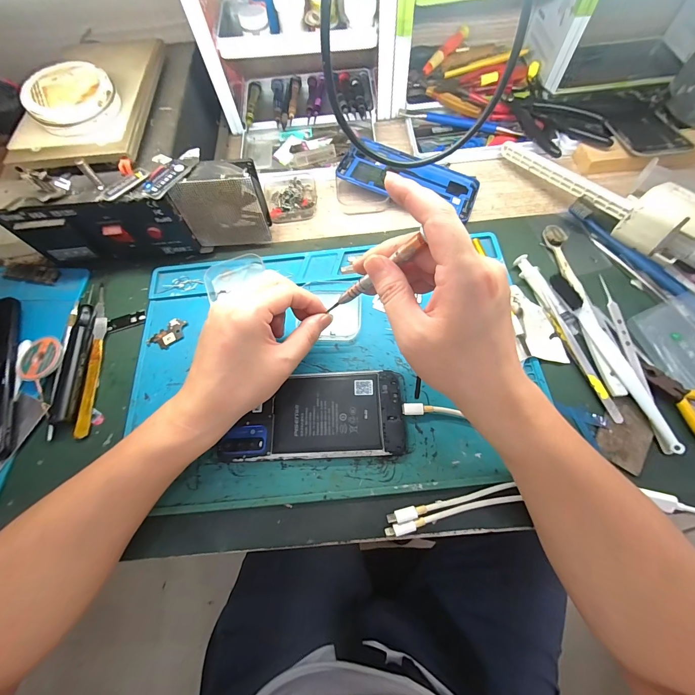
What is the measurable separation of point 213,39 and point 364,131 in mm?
196

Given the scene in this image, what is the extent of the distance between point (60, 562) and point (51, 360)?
0.191m

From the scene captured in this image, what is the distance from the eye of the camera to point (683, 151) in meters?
0.350

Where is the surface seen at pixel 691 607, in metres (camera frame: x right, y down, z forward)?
(0.197, 0.149, 0.181)

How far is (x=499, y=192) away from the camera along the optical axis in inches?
14.92

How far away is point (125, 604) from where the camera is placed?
0.907 m

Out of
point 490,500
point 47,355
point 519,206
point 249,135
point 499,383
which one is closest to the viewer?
point 499,383

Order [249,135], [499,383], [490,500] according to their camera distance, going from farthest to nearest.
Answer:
[249,135] → [490,500] → [499,383]

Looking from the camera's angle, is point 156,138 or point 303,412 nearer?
point 303,412

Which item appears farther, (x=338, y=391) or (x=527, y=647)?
(x=527, y=647)

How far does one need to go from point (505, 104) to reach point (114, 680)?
59.34 inches

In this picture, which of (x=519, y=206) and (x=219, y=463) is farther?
(x=519, y=206)

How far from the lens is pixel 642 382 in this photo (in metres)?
0.267

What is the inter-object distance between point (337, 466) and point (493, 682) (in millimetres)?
339

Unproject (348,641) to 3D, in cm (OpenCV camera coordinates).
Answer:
(0.1, 33.9, 36.6)

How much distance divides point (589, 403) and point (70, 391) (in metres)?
0.468

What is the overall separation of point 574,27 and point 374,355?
1.448 ft

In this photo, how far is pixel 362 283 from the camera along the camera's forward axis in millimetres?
235

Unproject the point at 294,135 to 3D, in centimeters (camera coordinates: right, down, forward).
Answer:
(-7.1, -28.3, 42.3)

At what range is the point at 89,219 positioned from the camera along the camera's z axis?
304 millimetres

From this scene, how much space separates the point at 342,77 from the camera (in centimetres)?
46.3

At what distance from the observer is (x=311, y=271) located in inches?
13.48

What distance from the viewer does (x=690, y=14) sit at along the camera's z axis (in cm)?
41.5
